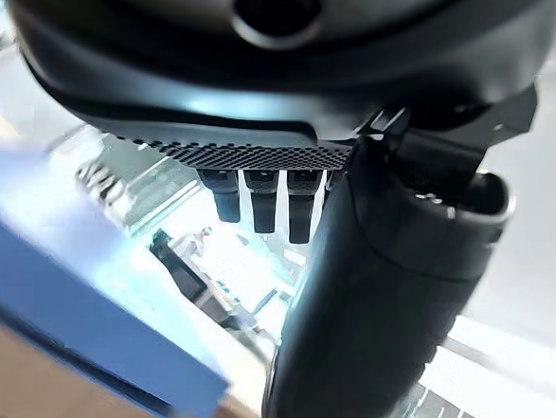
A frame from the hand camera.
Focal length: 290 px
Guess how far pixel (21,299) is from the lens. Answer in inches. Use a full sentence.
Pixel (21,299) is at a depth of 5.2 inches.
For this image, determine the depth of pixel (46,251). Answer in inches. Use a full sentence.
The distance from the camera to pixel (46,251) is 5.5 inches.
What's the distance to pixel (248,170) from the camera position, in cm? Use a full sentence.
The z-distance from the camera to pixel (248,170) is 12.1 centimeters.
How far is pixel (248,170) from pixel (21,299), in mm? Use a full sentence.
The Euclidean distance from pixel (248,170) to pixel (21,299) measures 120 millimeters.
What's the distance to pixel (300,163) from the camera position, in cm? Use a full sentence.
Pixel (300,163) appears at a camera distance of 10.0 centimeters.
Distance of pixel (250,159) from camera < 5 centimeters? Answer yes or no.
no
